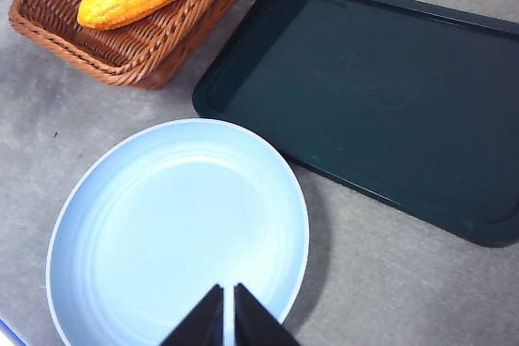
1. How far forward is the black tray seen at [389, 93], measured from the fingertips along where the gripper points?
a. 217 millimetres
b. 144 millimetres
a
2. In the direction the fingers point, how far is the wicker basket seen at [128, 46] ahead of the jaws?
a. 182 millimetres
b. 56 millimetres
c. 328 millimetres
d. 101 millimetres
c
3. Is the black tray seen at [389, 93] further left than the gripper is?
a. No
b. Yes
a
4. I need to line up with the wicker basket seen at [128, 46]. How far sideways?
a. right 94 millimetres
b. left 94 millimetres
b
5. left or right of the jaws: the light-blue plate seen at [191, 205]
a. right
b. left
b
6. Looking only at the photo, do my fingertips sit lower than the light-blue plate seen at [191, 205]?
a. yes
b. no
a
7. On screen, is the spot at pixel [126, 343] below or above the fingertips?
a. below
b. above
a
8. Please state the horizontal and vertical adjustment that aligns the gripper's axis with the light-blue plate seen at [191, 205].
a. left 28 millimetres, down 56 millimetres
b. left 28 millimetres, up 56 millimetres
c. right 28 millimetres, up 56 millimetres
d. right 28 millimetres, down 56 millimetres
a
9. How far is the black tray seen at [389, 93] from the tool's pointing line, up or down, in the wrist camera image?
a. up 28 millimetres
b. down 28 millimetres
a
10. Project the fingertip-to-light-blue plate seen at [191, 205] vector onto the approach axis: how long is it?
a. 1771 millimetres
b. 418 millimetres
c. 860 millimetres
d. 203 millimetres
d
